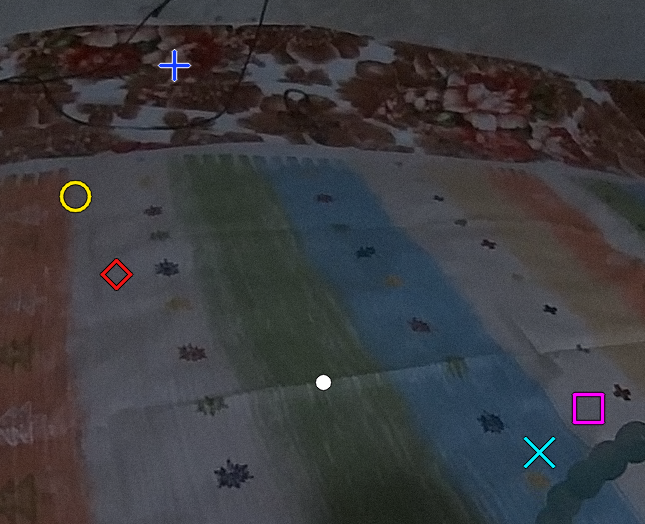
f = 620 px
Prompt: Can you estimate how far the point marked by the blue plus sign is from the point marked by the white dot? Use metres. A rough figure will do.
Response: 0.74

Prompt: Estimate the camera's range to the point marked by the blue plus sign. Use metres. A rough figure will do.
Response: 0.99

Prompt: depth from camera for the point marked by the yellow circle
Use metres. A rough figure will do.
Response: 0.63

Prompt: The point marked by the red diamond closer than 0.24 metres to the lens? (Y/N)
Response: N

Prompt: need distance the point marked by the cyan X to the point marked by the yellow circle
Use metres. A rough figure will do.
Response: 0.52

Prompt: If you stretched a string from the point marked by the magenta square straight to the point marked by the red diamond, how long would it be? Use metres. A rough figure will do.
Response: 0.41

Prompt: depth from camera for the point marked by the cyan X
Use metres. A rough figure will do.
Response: 0.40

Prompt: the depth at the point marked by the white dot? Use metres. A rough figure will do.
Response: 0.43

